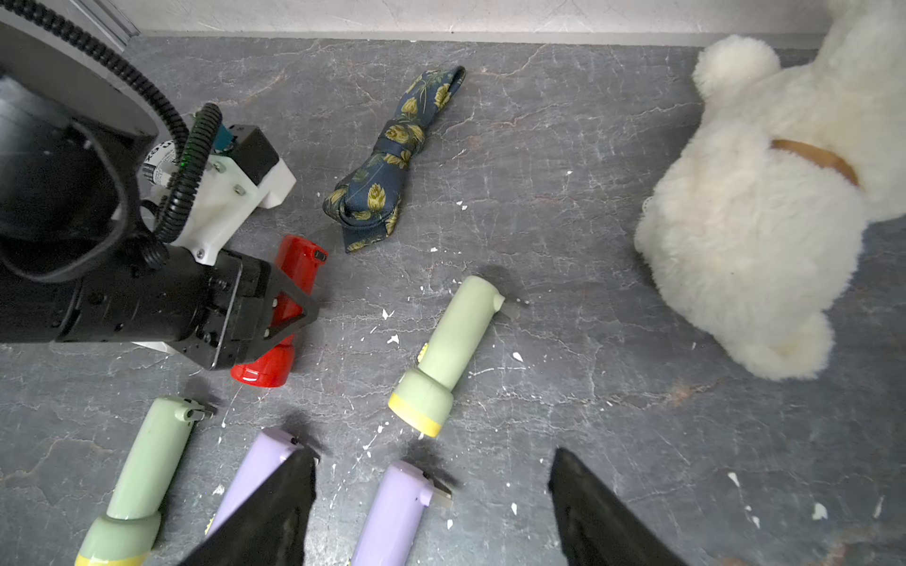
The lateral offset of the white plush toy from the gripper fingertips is 19.3cm to the right.
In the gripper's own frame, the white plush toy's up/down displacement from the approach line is 6.1cm up.
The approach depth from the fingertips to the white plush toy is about 12.2cm.
